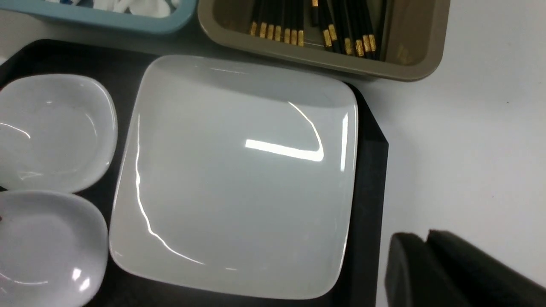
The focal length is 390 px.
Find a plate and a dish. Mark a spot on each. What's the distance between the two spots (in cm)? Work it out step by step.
Plate: at (232, 212), depth: about 39.4 cm
Dish: at (57, 111), depth: about 40.7 cm
Difference across the image: about 21.1 cm
Depth difference = 40.7 - 39.4 = 1.3 cm
Straight-line distance = sqrt(difference across the image^2 + depth difference^2) = sqrt(21.1^2 + 1.3^2) = 21.1 cm
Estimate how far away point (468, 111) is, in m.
0.444
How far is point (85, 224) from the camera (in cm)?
37.6
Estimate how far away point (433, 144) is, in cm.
43.5
